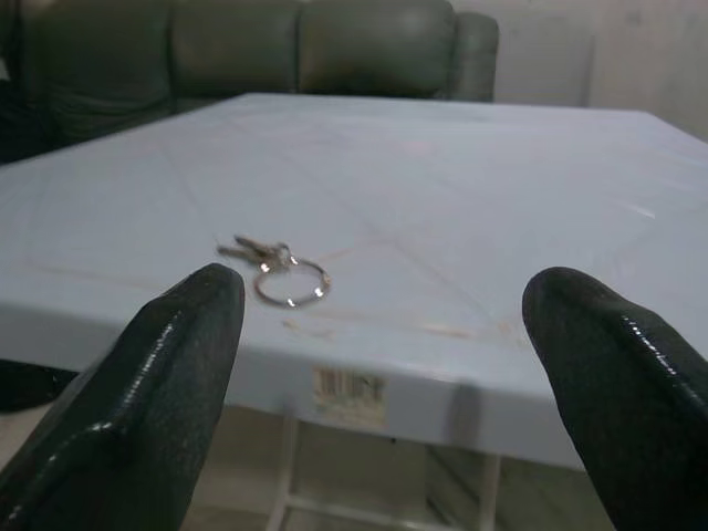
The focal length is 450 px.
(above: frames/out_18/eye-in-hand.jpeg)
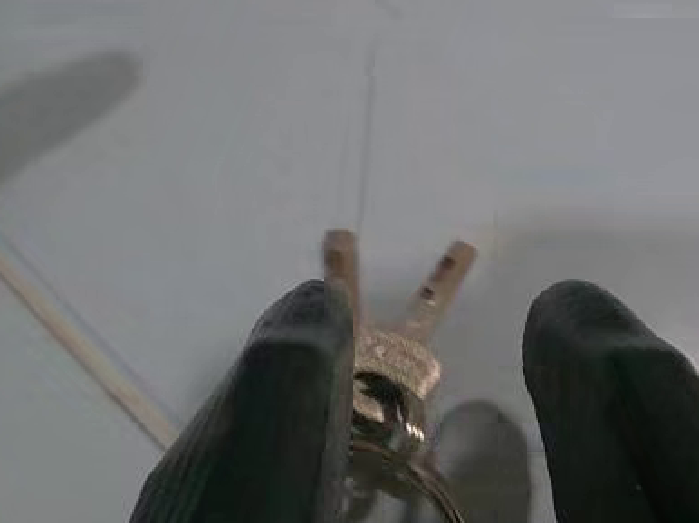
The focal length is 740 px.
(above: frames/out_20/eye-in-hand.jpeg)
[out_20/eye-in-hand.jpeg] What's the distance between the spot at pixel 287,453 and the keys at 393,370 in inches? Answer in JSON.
{"result_in": 2.1}
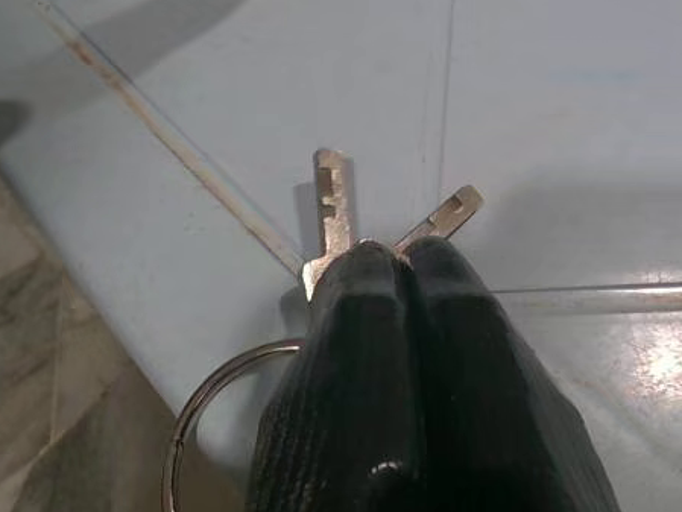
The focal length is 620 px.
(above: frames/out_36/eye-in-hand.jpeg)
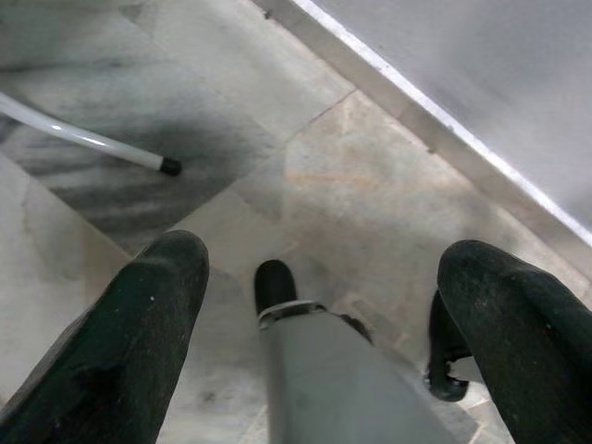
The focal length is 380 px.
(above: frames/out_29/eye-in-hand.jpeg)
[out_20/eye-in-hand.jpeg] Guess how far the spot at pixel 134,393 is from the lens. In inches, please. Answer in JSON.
{"result_in": 4.7}
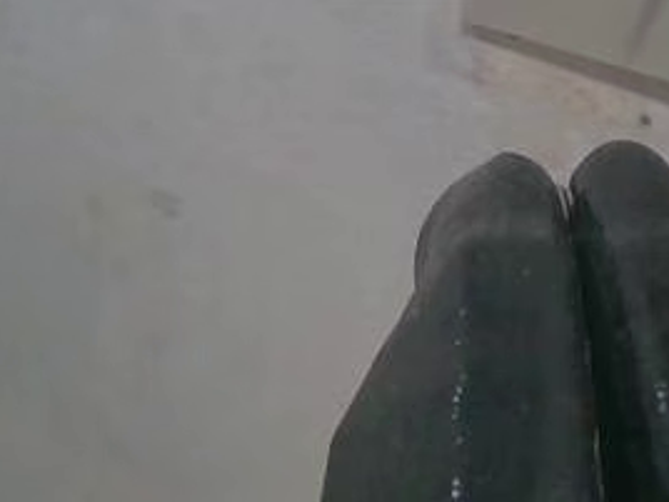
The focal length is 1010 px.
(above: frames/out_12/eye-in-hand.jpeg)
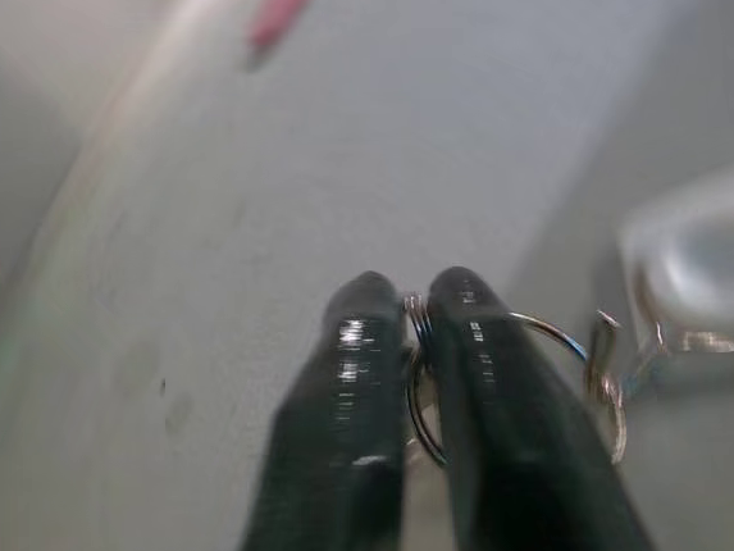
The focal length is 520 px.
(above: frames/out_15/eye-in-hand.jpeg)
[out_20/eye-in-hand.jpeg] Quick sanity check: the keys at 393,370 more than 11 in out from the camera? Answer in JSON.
{"result": false}
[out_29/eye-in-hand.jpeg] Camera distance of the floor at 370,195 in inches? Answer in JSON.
{"result_in": 26.0}
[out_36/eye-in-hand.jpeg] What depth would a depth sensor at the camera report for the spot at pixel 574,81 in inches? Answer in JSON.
{"result_in": 5.5}
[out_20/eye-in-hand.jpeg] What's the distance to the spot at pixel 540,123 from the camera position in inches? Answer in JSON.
{"result_in": 6.2}
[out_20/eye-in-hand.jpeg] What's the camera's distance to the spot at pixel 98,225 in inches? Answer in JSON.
{"result_in": 5.5}
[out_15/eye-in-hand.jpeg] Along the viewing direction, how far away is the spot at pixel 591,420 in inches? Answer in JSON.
{"result_in": 2.6}
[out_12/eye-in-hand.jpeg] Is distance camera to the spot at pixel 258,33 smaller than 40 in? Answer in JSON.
{"result": true}
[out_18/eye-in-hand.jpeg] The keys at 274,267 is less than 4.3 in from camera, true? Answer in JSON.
{"result": false}
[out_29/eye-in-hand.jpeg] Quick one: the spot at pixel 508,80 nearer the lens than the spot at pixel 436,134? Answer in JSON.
{"result": true}
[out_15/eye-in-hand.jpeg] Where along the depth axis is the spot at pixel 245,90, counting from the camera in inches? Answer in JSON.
{"result_in": 16.7}
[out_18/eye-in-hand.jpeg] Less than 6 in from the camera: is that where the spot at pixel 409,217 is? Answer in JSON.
{"result": false}
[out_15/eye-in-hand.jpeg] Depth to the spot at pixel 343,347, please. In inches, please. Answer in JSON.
{"result_in": 2.8}
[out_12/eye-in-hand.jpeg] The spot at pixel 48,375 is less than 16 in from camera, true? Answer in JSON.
{"result": false}
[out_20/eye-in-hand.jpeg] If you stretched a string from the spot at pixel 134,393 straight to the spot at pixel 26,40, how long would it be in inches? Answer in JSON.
{"result_in": 3.7}
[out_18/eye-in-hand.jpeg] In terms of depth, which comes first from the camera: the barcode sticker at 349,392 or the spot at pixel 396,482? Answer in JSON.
{"result": "barcode sticker at 349,392"}
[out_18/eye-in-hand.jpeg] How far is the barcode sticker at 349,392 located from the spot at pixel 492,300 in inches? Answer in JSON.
{"result_in": 3.8}
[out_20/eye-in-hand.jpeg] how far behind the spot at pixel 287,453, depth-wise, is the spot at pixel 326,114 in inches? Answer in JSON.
{"result_in": 3.7}
